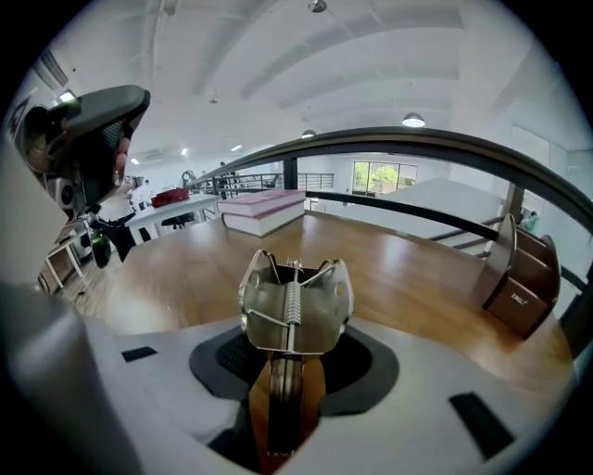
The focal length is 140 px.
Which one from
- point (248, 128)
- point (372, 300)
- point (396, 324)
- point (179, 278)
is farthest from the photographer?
point (248, 128)

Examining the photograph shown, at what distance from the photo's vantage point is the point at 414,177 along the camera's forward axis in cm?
434.5

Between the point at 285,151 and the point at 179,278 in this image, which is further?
the point at 285,151

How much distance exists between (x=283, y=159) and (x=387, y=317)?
0.734 metres

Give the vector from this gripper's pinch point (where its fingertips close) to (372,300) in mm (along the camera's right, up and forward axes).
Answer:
(96, -19, 38)

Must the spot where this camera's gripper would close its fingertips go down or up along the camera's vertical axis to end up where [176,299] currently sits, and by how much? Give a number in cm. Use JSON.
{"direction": "down", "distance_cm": 2.7}

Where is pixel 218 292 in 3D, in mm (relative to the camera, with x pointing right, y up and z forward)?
(-103, -70, 162)

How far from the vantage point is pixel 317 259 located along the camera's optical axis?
9.11 inches

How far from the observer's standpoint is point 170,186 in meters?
3.255

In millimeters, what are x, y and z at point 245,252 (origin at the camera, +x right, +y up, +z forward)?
(-100, -27, 260)

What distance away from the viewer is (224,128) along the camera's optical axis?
3.262 metres

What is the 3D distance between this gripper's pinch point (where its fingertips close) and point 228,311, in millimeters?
80

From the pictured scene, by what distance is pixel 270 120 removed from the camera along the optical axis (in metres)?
3.876

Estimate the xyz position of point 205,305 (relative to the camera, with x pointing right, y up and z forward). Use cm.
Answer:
(-11.0, -8.0, 14.0)

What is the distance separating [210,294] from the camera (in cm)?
15.7

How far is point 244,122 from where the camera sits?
3.472 m

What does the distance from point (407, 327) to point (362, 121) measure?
7026mm

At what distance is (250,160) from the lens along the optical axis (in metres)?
0.826

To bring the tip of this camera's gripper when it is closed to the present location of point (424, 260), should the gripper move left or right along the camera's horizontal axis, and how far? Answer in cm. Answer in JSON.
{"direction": "right", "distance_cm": 25.0}

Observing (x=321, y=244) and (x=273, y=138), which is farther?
(x=273, y=138)

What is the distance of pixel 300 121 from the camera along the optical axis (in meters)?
4.603

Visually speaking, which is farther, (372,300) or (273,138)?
(273,138)

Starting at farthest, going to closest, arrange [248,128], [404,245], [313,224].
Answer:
[248,128] → [313,224] → [404,245]

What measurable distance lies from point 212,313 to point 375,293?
0.638 feet

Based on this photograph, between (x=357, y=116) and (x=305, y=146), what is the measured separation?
6199 mm

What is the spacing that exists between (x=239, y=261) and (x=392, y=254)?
28.2 cm

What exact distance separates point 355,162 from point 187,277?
7.778 m
